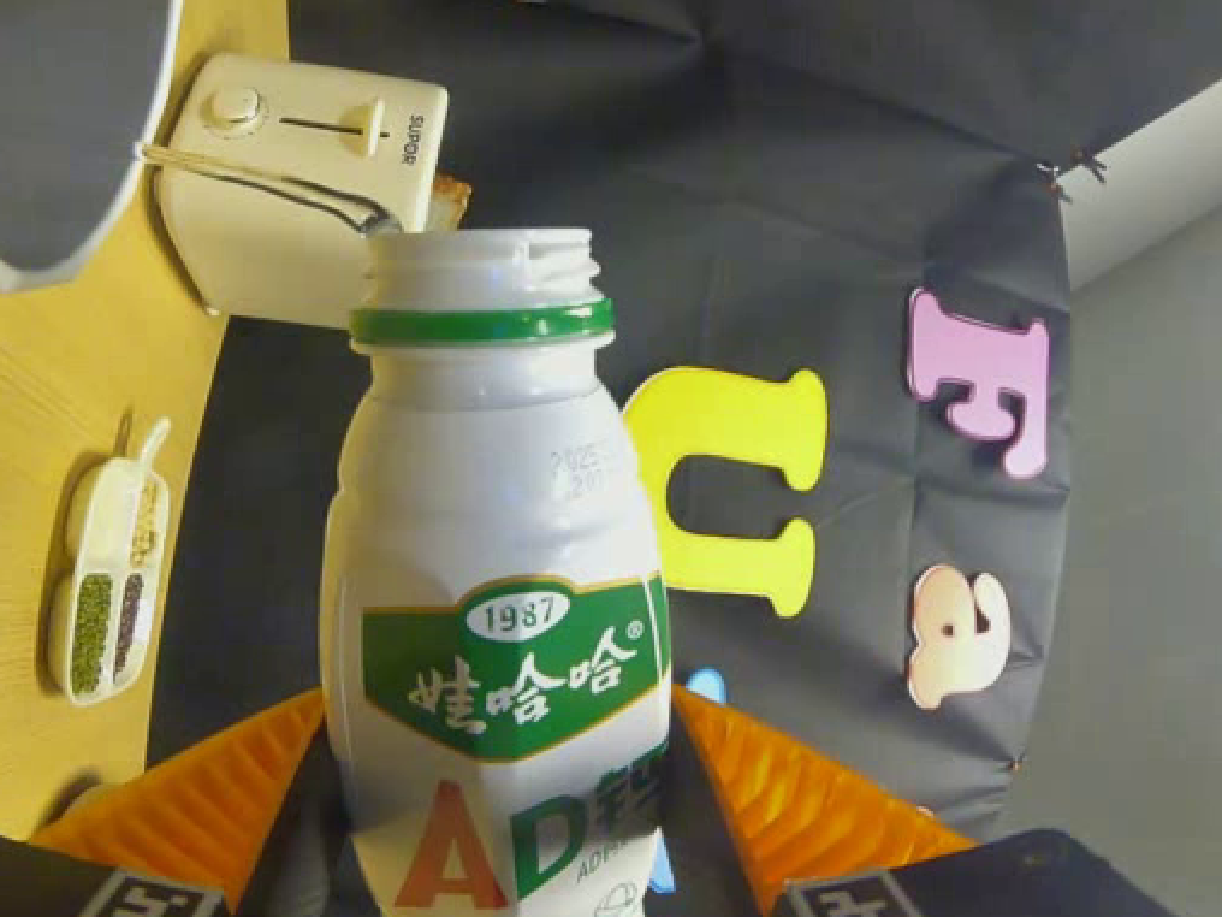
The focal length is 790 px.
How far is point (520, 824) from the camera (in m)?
0.102
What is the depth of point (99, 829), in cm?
8.4
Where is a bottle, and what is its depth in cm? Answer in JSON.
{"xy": [499, 660], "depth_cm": 9.9}
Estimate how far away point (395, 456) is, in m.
0.105
